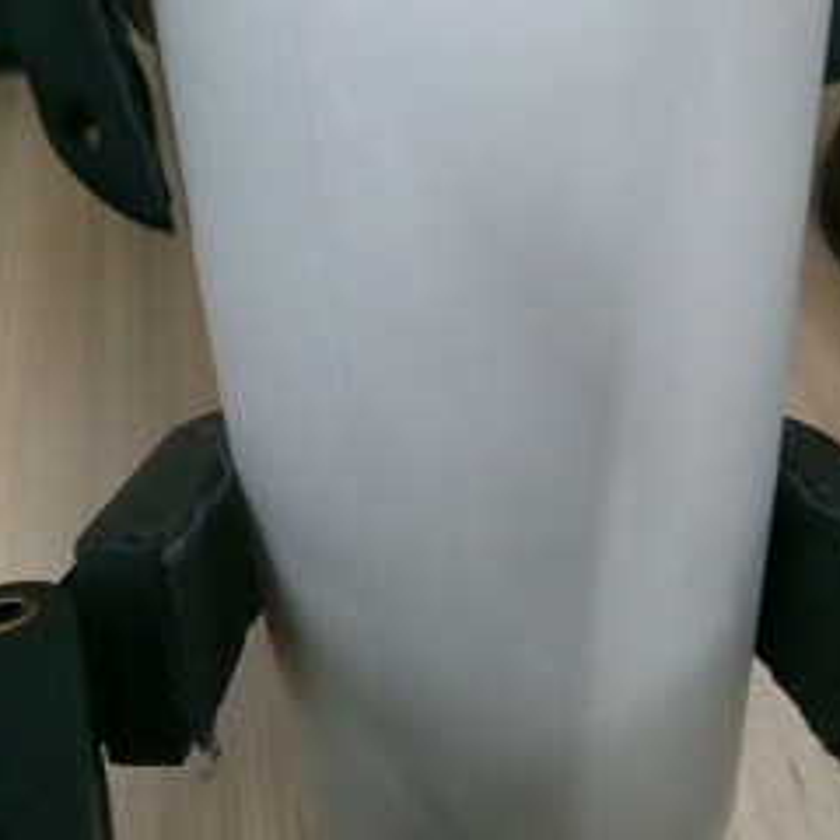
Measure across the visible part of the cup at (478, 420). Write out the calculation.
True size: about 5.1 cm
Endpoints: (229, 420), (778, 420)
Size in pixels = 778 - 229 = 549 px
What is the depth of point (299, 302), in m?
0.06
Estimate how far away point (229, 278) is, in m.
0.07
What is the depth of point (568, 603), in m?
0.07
